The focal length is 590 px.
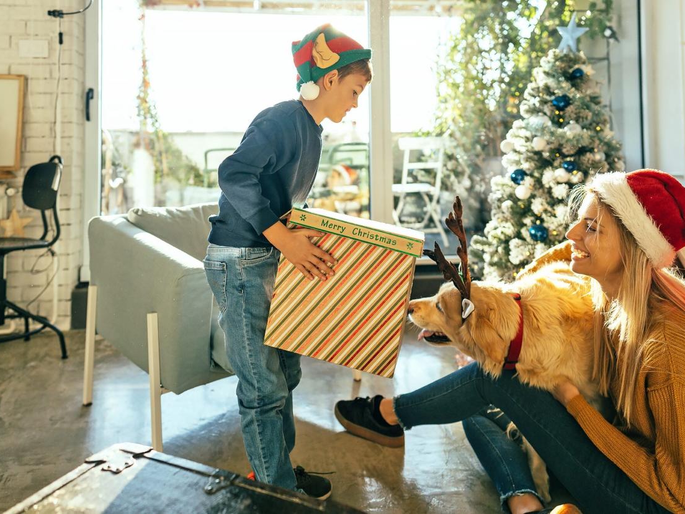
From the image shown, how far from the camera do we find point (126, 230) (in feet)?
6.85

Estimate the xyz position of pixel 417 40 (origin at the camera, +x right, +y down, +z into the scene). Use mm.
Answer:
(495, -1431, 3875)

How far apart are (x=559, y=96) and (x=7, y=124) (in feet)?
9.92

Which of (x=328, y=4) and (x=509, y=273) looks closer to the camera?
(x=509, y=273)

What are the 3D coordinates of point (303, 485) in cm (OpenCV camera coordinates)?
(-11, 65, 167)

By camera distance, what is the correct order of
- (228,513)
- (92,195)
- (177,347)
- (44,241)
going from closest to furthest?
(228,513), (177,347), (44,241), (92,195)

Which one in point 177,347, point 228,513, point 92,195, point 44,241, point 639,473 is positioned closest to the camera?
point 228,513

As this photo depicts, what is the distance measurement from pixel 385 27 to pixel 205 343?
2725mm

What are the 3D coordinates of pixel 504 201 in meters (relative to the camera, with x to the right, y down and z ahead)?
(0.89, -0.31, 3.23)

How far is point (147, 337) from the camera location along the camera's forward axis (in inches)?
74.3

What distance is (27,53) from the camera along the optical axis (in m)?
3.39

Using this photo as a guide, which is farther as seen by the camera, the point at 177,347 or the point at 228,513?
the point at 177,347

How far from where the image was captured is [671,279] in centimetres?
129

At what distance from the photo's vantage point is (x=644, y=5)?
379cm

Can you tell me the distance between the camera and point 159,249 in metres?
1.89

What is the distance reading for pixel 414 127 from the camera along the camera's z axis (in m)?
3.90

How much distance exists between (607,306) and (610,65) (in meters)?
3.15

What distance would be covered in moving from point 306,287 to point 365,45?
292 centimetres

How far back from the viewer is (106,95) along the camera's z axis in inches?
146

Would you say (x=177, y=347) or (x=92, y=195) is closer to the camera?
(x=177, y=347)

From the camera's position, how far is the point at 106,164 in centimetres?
370

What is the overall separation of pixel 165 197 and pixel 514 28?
2527mm

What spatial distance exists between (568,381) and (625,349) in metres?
0.17
